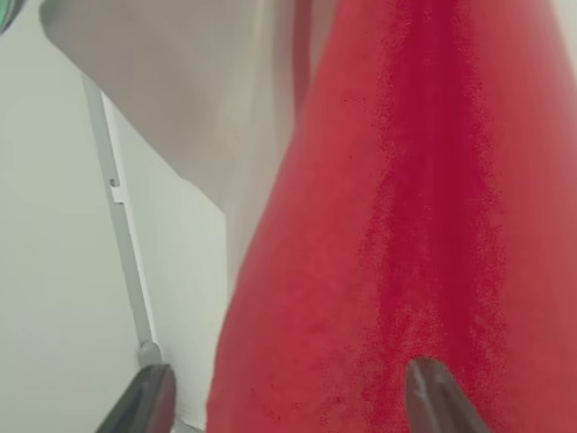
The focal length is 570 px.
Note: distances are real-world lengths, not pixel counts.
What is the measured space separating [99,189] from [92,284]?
14.5 cm

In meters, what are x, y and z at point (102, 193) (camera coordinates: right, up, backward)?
(-0.286, 0.034, -0.892)

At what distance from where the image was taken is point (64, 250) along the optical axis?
0.835m

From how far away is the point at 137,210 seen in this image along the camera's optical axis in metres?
0.902

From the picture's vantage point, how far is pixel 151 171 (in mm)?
850

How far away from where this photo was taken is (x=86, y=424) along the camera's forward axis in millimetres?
860

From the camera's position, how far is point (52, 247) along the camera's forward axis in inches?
32.38

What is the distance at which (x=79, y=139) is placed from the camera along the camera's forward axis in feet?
2.826

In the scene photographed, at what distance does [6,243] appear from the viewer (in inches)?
30.06

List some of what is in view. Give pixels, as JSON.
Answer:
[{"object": "red fabric", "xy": [444, 212]}]

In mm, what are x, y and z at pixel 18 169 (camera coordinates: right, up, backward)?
(-362, 62, -781)

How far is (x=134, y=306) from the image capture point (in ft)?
3.079
